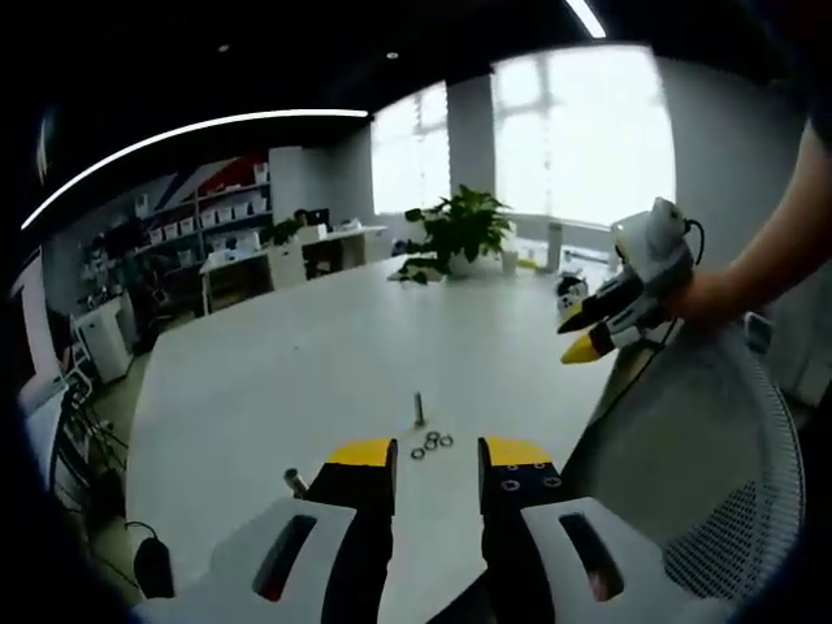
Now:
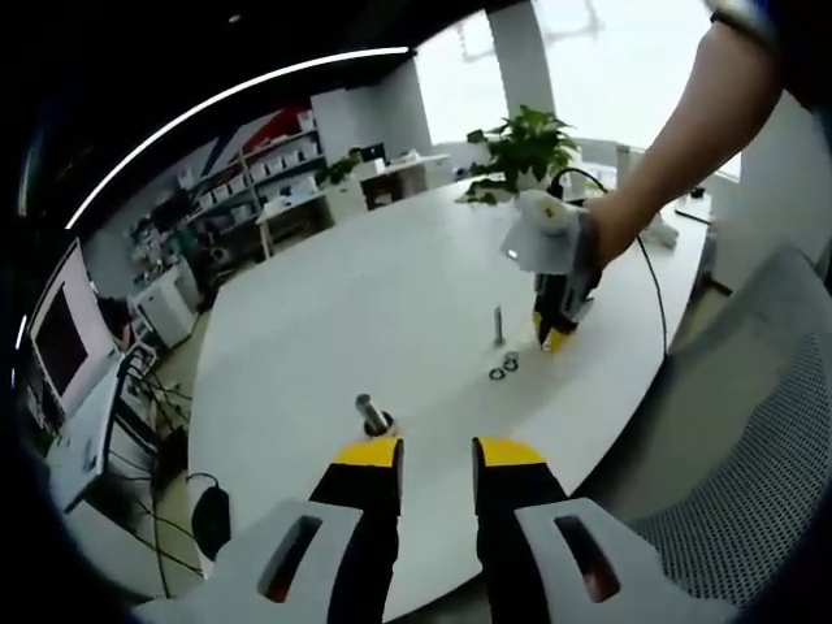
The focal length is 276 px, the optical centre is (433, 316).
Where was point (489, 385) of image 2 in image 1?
[411, 463]
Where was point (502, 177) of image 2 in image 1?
[434, 256]
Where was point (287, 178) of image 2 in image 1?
[234, 231]
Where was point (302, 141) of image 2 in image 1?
[253, 193]
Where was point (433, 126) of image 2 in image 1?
[377, 197]
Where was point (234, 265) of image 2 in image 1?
[174, 312]
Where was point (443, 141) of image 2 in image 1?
[386, 211]
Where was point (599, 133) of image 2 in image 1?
[537, 210]
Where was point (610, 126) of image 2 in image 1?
[547, 202]
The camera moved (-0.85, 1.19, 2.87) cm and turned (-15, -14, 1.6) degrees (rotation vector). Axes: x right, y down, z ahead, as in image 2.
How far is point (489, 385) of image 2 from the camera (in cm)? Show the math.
Match in image 1: (411, 463)
Lens distortion: too large to triangulate
Depth ≈ 32.4 cm
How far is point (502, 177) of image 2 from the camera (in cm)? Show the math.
Match in image 1: (434, 256)
Lens distortion: too large to triangulate
Depth ≈ 87.0 cm
